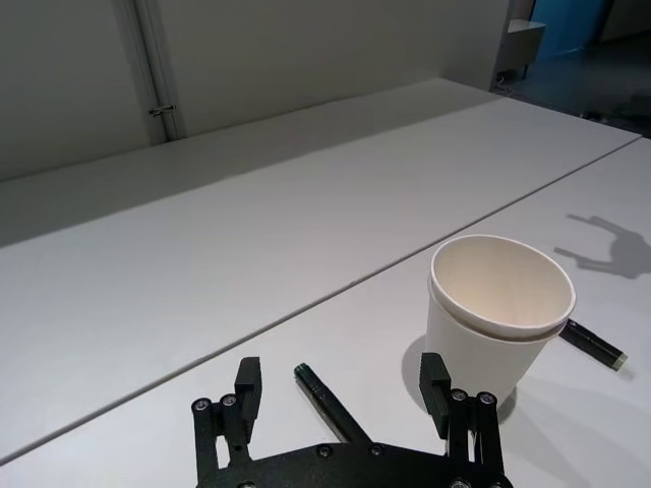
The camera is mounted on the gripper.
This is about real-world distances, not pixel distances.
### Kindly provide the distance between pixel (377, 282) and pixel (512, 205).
Straight line: 10.8 in.

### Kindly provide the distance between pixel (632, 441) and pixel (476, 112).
Straight line: 29.2 in.

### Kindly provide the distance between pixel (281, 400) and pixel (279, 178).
Straight line: 15.3 in.

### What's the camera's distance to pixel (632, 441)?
About 12.3 in from the camera.

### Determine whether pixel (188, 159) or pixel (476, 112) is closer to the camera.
Pixel (188, 159) is closest.

